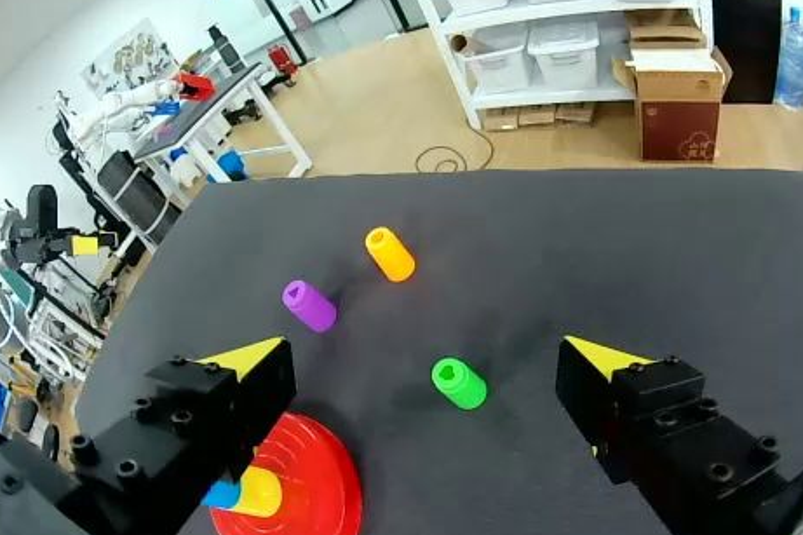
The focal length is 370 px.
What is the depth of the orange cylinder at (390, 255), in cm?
37.6
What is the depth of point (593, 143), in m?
1.429
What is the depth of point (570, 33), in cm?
141.1
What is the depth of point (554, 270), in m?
0.317
